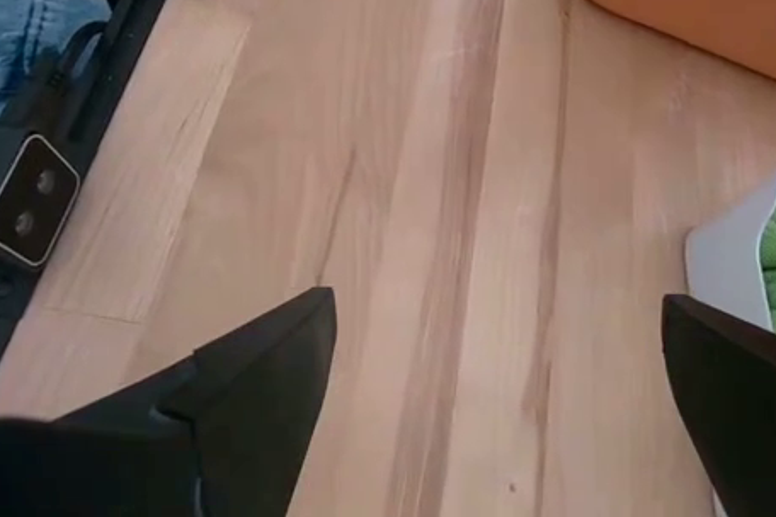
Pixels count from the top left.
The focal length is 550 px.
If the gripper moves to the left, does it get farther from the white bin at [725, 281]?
Yes
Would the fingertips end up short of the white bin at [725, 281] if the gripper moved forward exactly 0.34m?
No
